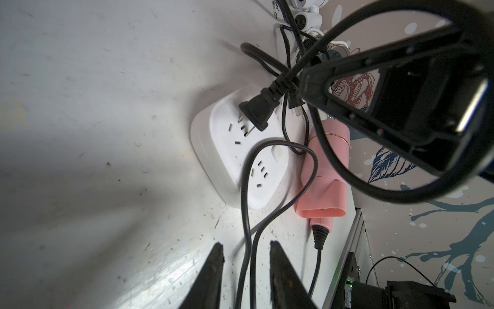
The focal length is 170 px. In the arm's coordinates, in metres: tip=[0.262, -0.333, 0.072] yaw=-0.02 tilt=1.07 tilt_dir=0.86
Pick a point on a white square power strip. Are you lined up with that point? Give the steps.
White square power strip: pixel (225, 136)
Going straight down, the gripper lands at: (188, 236)
Gap right in the image ≈ 0.005 m
Gap up in the image ≈ 0.068 m
Image right, in the arm's axes = (cos(yaw), sin(yaw)) = (cos(-0.02), sin(-0.02)) = (1.000, -0.020)
Image up, in the arm's axes = (-sin(yaw), cos(yaw)) = (0.020, 1.000)
Move = gap right × image right + gap up × image up = 0.005 × (1.000, -0.020) + 0.068 × (0.020, 1.000) = (0.006, 0.068) m
New position = tip + move = (0.262, -0.333) + (0.006, 0.068) = (0.268, -0.265) m
Distance to move = √(0.006² + 0.068²) = 0.068 m
Lined up (within 0.02 m)? 0.068 ≥ 0.02, so no
